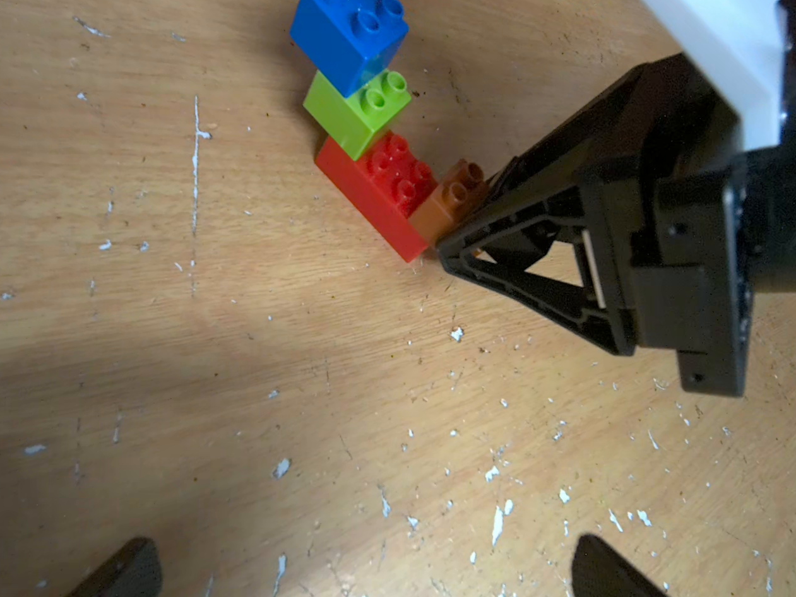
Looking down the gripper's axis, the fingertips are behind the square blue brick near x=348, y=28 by 0.108 m.
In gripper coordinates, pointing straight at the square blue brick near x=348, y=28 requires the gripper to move up.
